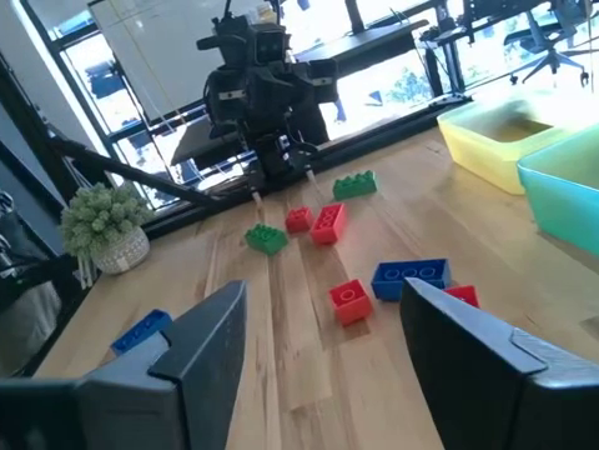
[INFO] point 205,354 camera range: 7 cm
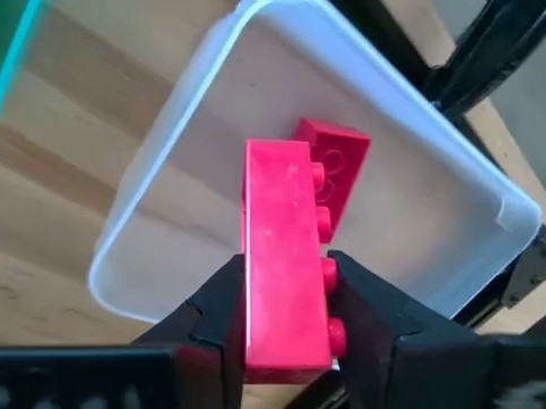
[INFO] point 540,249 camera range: 29 cm
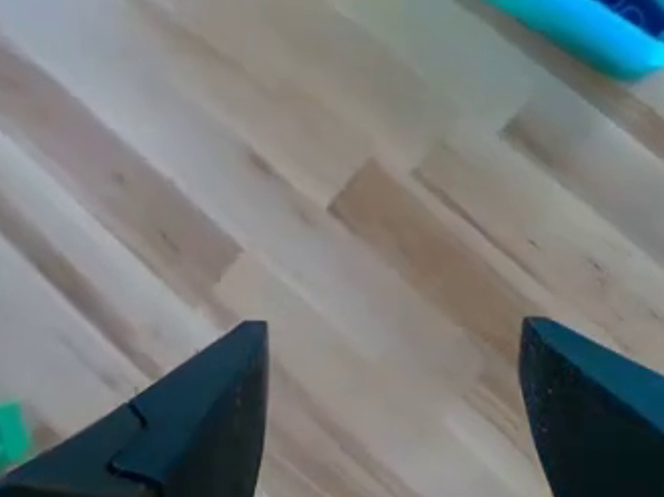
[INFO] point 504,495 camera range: 33 cm
